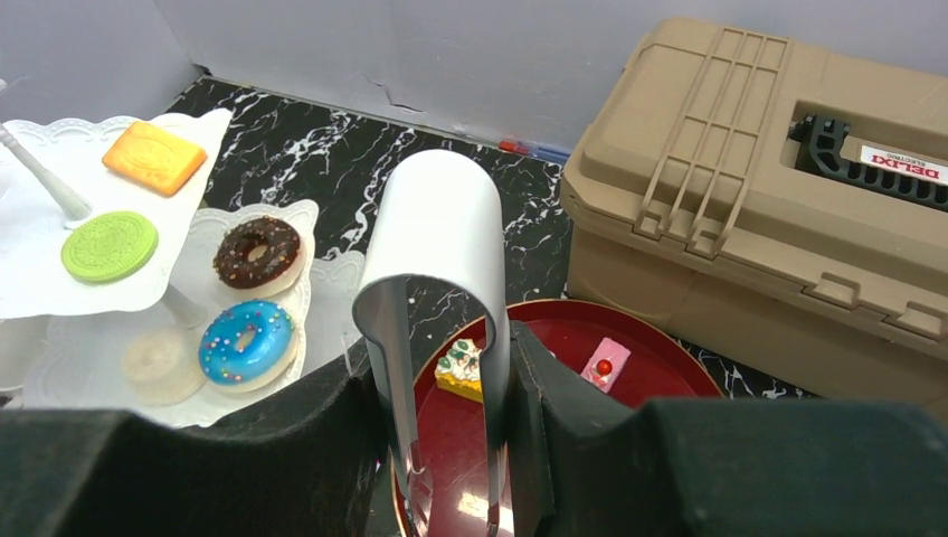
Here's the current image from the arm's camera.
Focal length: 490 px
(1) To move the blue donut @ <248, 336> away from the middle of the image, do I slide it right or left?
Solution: left
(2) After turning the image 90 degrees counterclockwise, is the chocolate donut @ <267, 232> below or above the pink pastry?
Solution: below
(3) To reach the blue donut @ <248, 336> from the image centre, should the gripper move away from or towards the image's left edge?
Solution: towards
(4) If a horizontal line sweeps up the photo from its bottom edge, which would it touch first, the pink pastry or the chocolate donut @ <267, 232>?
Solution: the pink pastry
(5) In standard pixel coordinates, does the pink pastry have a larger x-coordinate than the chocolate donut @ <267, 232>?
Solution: yes
